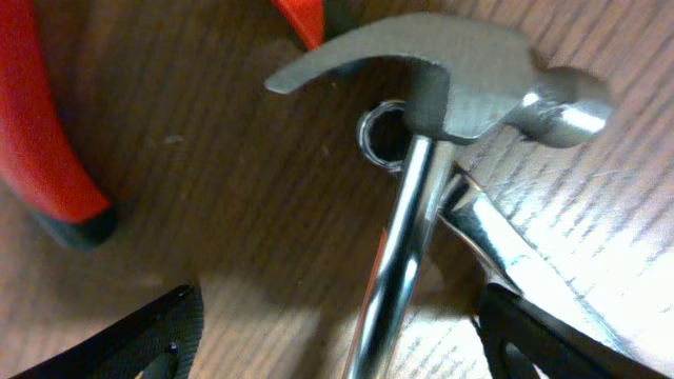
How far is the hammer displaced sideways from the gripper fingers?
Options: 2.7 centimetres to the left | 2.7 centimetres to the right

2.7 centimetres to the right

